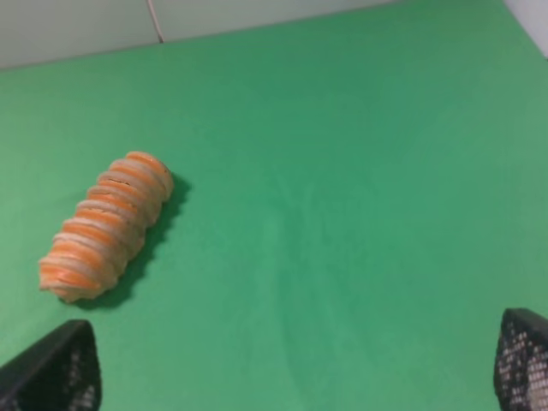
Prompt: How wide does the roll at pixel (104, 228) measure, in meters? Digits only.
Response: 0.062

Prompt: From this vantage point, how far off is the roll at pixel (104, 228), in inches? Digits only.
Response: 16.5

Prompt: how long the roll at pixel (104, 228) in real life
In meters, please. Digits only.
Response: 0.139

